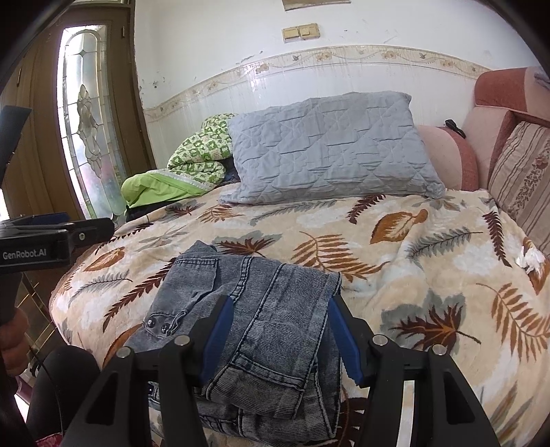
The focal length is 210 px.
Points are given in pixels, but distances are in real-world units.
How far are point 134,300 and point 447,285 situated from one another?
50.8 centimetres

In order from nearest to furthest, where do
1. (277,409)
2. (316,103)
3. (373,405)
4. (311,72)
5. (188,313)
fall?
1. (373,405)
2. (277,409)
3. (188,313)
4. (316,103)
5. (311,72)

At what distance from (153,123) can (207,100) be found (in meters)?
0.453

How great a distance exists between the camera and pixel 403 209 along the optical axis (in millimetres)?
446

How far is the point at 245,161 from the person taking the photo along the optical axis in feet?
2.014

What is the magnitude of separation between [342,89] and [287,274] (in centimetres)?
91.1

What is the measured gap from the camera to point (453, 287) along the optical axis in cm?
22.4

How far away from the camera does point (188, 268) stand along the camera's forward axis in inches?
10.51

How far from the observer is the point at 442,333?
0.174 meters

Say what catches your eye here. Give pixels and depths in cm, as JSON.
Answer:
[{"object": "quilted grey pillow", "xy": [330, 148], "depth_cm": 53.0}, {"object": "bunched green blanket", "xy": [186, 165], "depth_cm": 70.8}, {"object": "folded grey denim pants", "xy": [254, 309], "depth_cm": 20.6}]

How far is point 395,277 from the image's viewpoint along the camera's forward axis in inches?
9.20

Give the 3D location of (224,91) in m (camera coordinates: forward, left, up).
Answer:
(0.880, 0.284, 0.797)

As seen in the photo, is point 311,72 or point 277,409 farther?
point 311,72

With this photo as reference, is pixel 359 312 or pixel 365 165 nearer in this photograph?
pixel 359 312

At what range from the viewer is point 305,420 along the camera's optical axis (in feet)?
0.378

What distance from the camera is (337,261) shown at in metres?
0.336

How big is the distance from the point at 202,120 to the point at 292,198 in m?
0.869

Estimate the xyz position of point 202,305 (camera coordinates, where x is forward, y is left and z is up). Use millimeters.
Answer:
(206, 80, -67)
